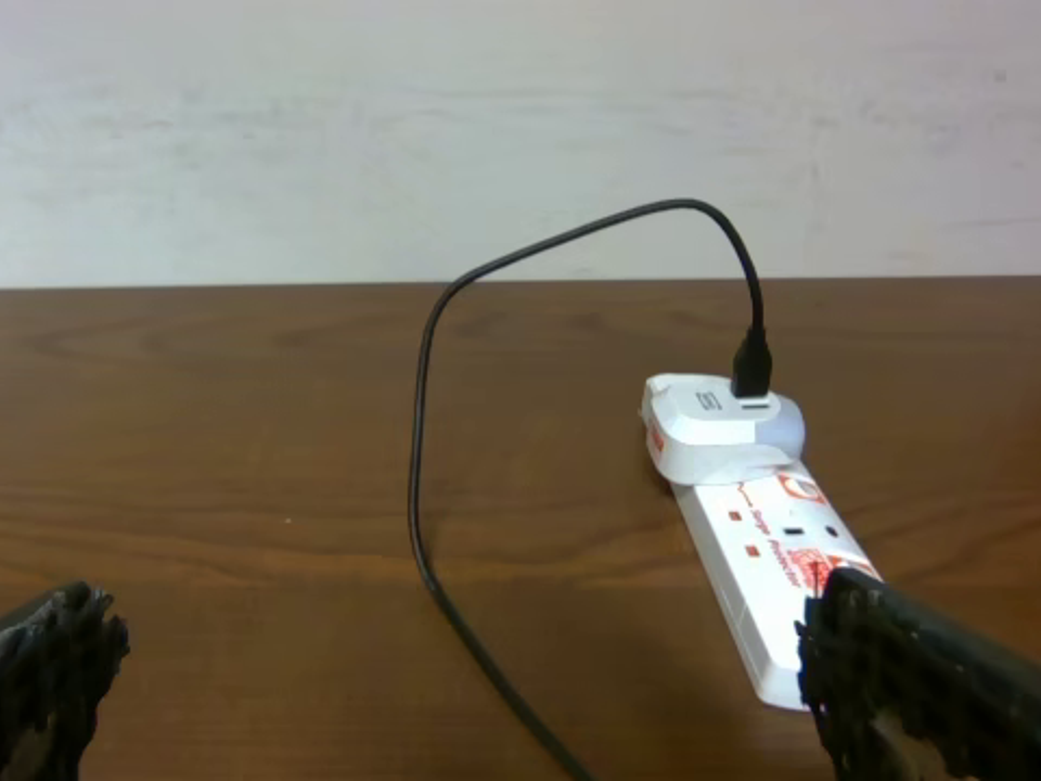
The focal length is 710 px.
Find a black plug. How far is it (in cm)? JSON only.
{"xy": [751, 367], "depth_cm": 33.7}
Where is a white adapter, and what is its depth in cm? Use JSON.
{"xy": [723, 441], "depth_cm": 32.7}
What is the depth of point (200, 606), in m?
0.312
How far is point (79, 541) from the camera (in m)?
0.351
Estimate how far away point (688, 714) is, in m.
0.257
